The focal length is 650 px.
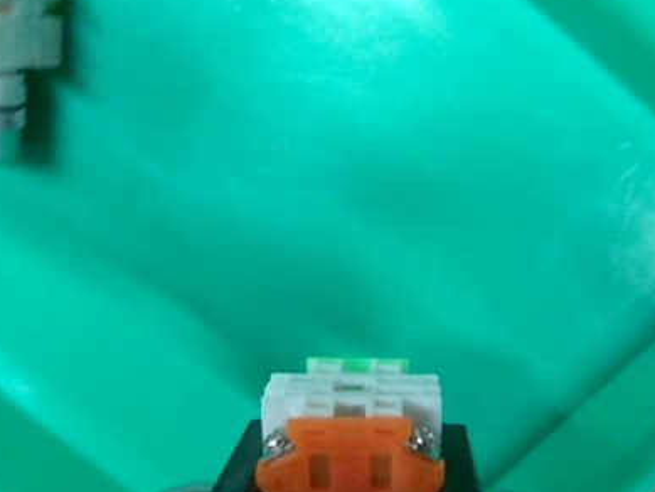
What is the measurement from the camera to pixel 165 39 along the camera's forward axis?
0.626ft

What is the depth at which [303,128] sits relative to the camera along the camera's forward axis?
0.620 feet

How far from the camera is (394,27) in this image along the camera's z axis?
17.5 centimetres

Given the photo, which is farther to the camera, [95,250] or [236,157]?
[95,250]

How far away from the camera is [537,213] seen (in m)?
0.180

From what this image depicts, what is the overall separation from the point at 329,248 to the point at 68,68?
0.094m

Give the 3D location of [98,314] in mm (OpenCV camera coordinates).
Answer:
(-75, 23, 225)

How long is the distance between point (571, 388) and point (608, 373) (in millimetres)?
12

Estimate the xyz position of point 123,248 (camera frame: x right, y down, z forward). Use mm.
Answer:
(-64, 1, 215)

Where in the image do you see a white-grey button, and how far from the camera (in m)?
[354, 475], 0.127 m

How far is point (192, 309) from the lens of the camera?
0.216 meters

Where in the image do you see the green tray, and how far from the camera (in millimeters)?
[563,162], 175 millimeters

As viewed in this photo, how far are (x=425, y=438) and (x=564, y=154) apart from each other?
0.090 metres

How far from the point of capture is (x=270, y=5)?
18.1 cm

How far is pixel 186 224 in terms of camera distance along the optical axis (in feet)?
0.680

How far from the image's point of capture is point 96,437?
0.241 m

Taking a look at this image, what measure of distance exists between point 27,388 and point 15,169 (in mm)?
79

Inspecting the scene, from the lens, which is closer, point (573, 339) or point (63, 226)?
point (573, 339)
